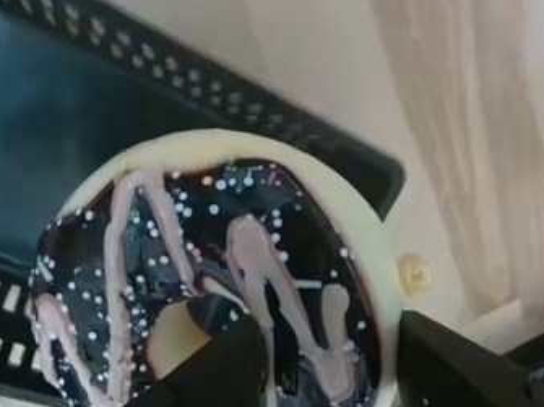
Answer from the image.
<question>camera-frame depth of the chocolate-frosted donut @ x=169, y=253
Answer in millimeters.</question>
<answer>99 mm</answer>
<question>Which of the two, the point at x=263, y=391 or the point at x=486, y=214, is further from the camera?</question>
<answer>the point at x=486, y=214</answer>
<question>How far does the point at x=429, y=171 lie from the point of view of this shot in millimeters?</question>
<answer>230 mm</answer>
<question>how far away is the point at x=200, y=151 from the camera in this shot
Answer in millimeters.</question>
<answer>97 mm</answer>
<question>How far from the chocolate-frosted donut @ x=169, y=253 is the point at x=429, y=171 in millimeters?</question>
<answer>159 mm</answer>
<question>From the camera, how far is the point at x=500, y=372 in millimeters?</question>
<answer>74 mm</answer>
